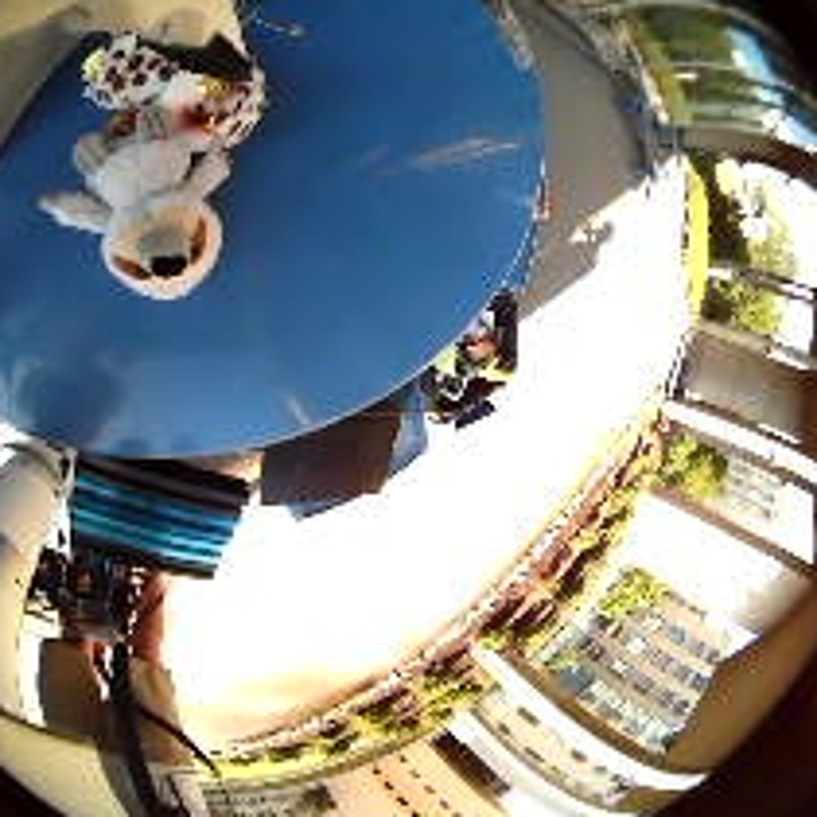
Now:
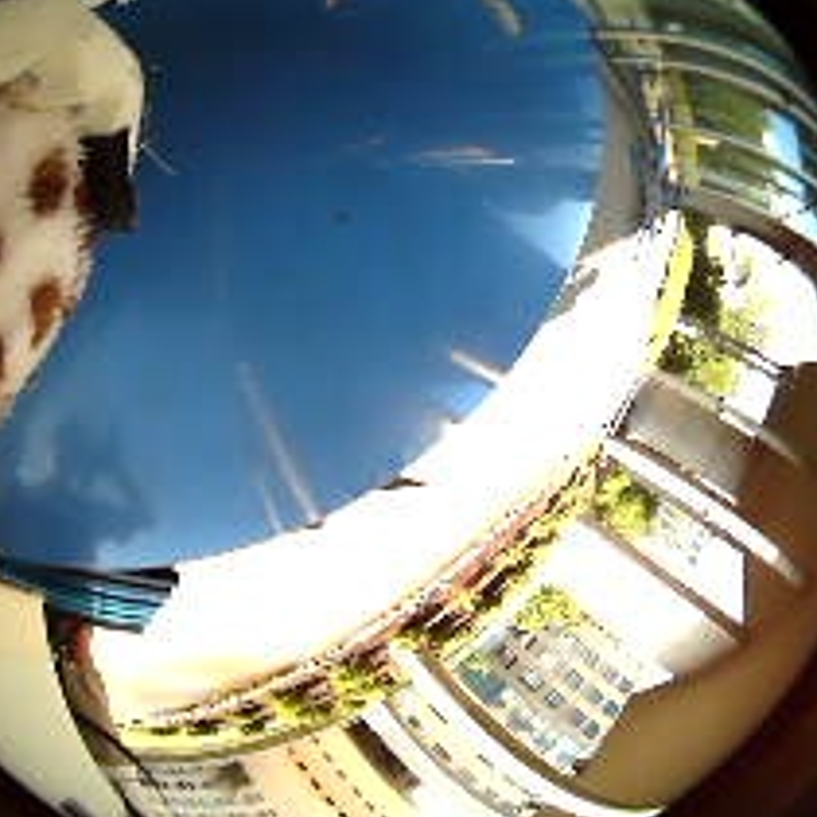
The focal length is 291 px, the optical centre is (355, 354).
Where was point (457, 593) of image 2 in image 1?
[535, 585]
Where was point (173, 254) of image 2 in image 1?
[247, 187]
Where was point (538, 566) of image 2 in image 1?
[616, 546]
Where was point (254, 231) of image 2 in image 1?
[290, 173]
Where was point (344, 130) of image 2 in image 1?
[329, 114]
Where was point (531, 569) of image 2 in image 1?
[608, 551]
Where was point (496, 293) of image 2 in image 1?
[468, 207]
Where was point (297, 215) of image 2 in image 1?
[313, 163]
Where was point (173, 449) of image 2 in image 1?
[250, 316]
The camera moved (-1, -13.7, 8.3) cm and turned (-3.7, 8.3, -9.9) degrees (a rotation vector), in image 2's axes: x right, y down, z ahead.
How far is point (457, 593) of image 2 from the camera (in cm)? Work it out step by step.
Match in image 1: (535, 585)
Lens distortion: too large to triangulate
Depth: about 384.8 cm
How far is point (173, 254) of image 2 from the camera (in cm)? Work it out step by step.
Match in image 1: (247, 187)
Lens distortion: too large to triangulate
Depth: about 13.1 cm
